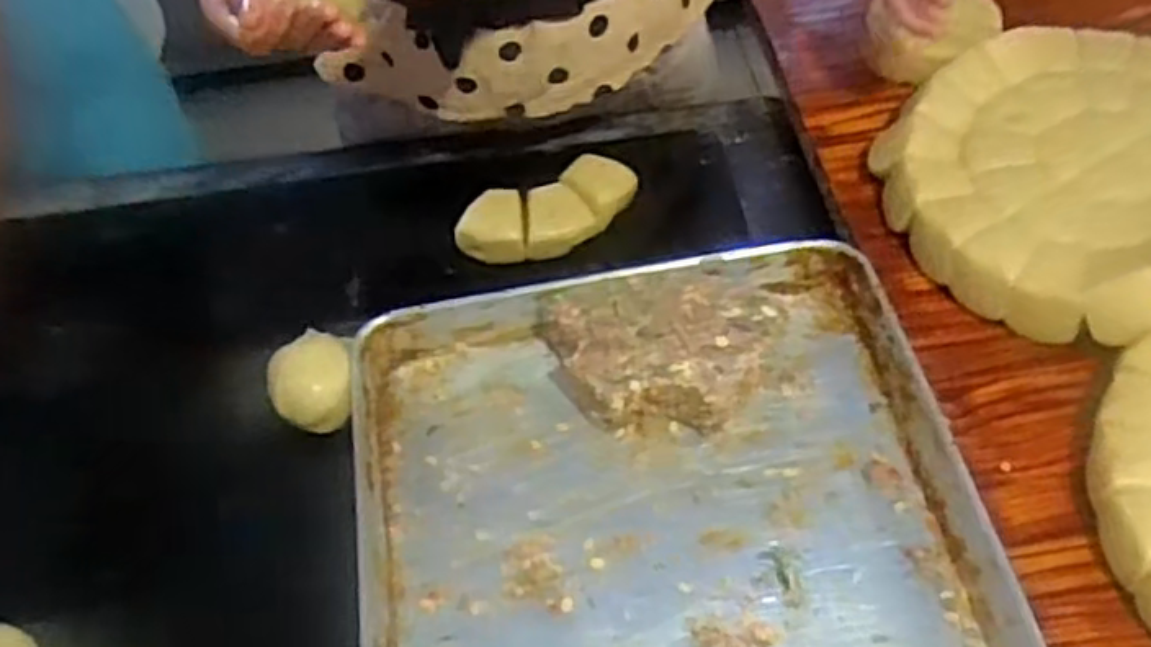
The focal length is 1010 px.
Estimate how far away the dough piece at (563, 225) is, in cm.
87.6
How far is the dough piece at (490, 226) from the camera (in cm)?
88.4
